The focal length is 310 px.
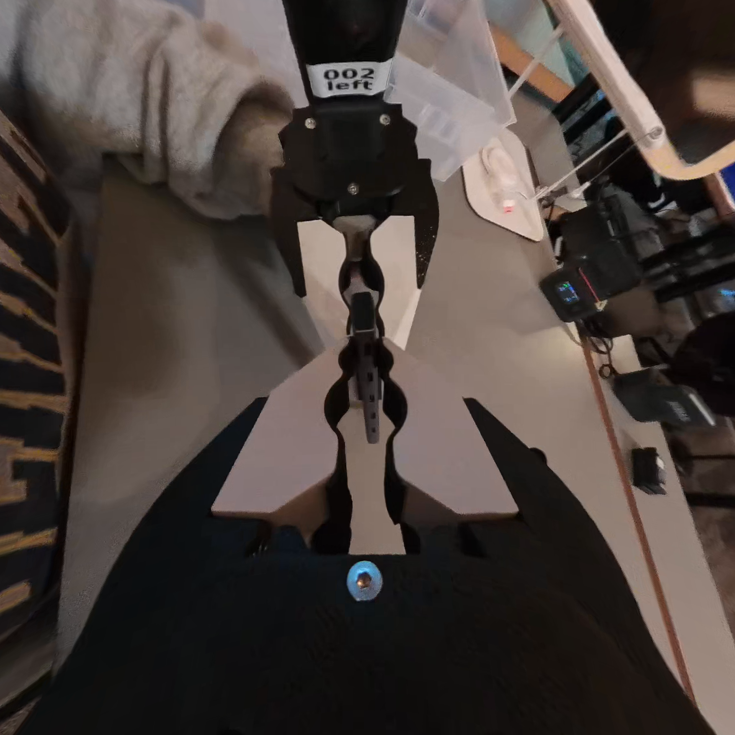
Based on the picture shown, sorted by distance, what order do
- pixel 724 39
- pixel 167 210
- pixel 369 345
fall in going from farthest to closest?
1. pixel 724 39
2. pixel 167 210
3. pixel 369 345

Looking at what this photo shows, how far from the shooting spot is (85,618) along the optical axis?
0.160 metres

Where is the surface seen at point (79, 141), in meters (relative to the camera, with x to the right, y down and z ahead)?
(-0.194, -0.152, 0.208)

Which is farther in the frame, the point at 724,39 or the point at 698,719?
the point at 724,39

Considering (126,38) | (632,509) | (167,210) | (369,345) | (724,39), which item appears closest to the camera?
(369,345)

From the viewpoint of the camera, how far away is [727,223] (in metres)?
1.203

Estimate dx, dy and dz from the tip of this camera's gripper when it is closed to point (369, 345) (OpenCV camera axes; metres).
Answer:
(0.001, 0.004, -0.025)

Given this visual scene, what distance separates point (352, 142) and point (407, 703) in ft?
0.673

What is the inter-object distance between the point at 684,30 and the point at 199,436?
595 mm

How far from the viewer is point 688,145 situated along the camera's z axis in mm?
346

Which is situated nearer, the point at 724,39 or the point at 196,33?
the point at 196,33

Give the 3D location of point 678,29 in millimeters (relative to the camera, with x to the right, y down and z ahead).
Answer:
(319, -347, 316)

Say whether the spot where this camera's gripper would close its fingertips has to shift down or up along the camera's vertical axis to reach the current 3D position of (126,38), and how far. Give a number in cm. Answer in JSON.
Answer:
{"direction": "up", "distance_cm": 18.1}

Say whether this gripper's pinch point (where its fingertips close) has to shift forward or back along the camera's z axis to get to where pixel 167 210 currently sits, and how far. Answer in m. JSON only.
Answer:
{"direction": "forward", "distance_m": 0.083}

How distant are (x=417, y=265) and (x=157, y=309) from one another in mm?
181

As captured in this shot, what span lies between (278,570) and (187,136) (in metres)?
0.260

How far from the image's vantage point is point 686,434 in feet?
7.279

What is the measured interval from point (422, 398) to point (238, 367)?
0.176 m

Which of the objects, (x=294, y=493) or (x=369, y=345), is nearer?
(x=294, y=493)

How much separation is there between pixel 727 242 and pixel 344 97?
209.8cm

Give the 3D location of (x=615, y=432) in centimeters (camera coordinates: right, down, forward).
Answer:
(36.3, 9.5, 45.2)

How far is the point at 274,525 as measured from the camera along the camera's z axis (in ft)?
0.207

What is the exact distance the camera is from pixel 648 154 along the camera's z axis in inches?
14.28

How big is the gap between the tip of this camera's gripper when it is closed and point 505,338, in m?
0.296

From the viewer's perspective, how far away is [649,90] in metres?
0.342

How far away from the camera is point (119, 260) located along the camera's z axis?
21.2 centimetres

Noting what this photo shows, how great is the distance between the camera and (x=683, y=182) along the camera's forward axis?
1321 millimetres
